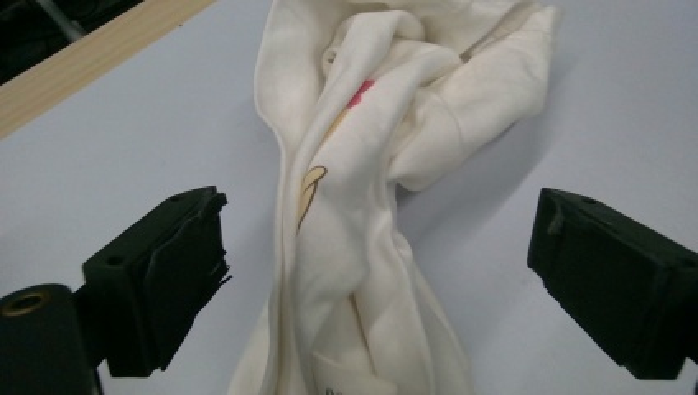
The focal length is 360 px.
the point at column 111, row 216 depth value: 8 inches
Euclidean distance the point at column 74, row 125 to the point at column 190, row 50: 4 inches
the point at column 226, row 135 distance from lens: 9 inches
